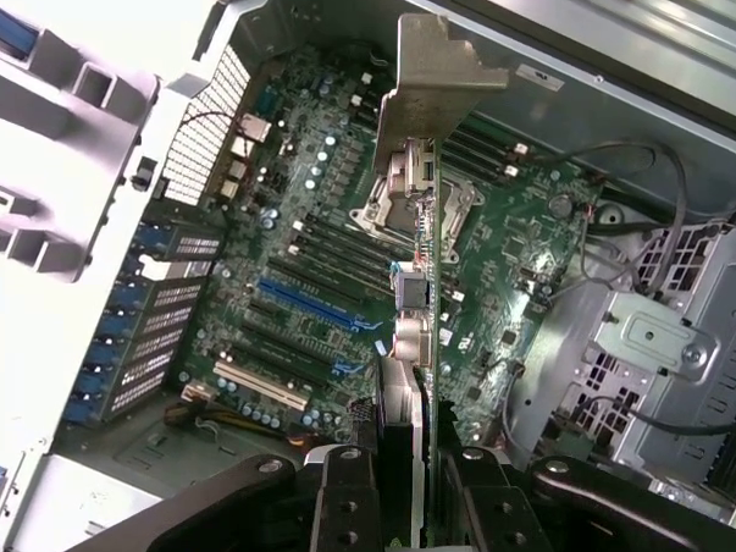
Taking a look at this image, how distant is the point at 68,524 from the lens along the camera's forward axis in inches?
11.25

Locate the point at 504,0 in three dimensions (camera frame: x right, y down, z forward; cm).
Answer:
(12.8, -25.8, 44.7)

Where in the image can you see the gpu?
(441,286)

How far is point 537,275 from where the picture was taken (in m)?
0.421

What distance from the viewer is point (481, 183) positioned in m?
0.419

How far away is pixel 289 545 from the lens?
4.04 inches

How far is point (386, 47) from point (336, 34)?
43 millimetres

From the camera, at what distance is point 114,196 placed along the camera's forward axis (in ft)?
1.455

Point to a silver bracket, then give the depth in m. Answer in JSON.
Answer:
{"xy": [435, 81], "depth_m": 0.107}

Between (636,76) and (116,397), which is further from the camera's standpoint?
(116,397)

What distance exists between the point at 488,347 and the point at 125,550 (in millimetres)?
378

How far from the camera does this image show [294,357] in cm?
42.5

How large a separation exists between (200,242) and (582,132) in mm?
299

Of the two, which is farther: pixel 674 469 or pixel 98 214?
pixel 98 214

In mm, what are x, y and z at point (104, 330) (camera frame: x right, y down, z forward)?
(-167, 35, 305)

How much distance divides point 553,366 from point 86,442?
1.231 feet

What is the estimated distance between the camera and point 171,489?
0.298 m

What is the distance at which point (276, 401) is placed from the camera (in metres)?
0.425

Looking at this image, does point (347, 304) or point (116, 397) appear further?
point (347, 304)
